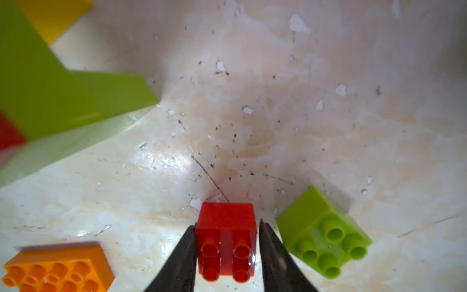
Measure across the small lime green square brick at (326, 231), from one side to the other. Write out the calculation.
Actual size ≈ 3.1 cm
Opposite edges: (299, 258), (345, 214)
Size in the image = √((345 − 299)² + (258 − 214)²) = 64 px
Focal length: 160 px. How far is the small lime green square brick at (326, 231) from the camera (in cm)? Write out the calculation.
Distance from the camera = focal length × actual size ÷ size in the image = 160 × 3.1 ÷ 64 = 7.8 cm
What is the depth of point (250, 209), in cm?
9.6
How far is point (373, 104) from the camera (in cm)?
8.2
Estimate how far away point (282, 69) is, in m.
0.079
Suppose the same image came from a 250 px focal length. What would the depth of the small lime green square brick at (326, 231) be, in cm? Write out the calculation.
Distance from the camera = focal length × actual size ÷ size in the image = 250 × 3.1 ÷ 64 = 12.1 cm
